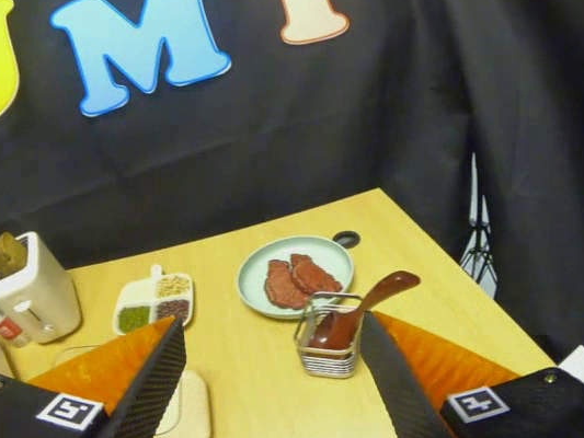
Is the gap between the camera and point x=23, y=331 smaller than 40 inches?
Yes.
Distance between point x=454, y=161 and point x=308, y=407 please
About 29.4 inches.
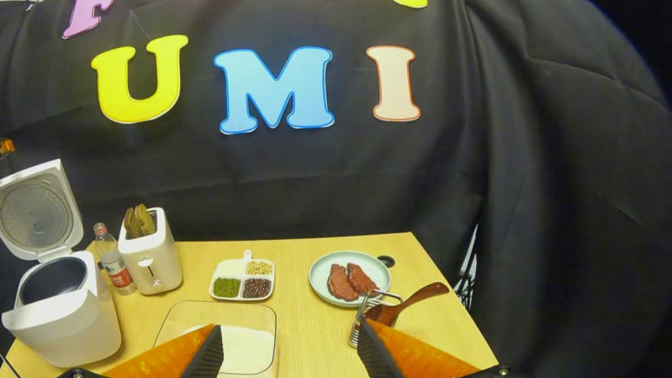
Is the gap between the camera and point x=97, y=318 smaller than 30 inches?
Yes.
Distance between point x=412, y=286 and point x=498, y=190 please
About 18.4 inches.
